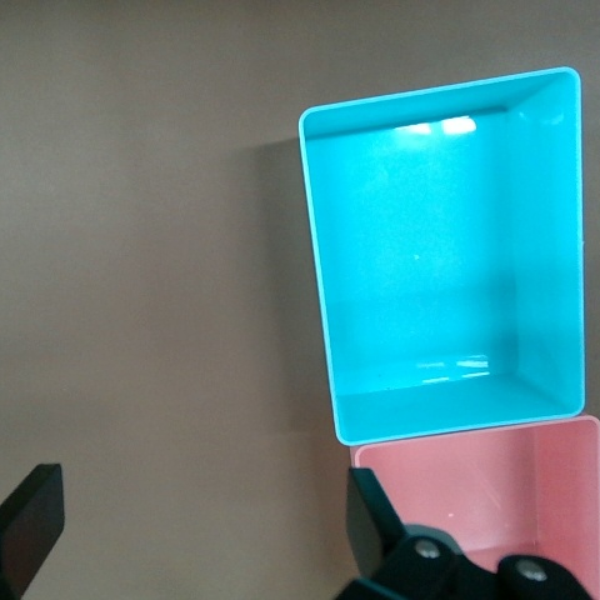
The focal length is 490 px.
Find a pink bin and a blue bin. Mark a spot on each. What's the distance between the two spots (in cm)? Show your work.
Pink bin: at (509, 490), depth ~ 58.1 cm
Blue bin: at (445, 203), depth ~ 52.2 cm
Offset across the image ~ 35.2 cm
Depth offset = 58.1 - 52.2 = 5.9 cm
Straight-line distance = sqrt(offset across the image**2 + depth offset**2) = sqrt(35.2**2 + 5.9**2) = 35.7 cm
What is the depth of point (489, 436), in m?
0.569
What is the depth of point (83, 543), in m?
0.614
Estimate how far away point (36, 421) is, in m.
0.583
